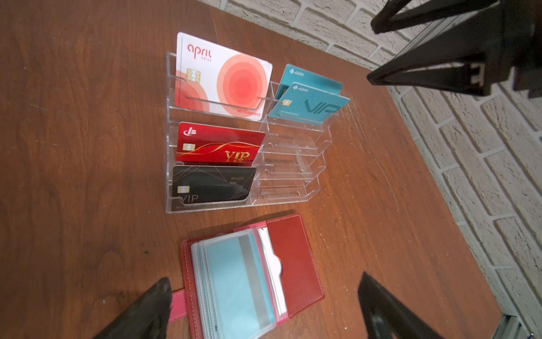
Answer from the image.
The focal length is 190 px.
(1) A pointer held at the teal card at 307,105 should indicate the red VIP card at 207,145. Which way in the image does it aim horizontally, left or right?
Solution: left
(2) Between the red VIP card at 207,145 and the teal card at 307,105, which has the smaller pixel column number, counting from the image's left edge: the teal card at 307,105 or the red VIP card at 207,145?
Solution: the red VIP card
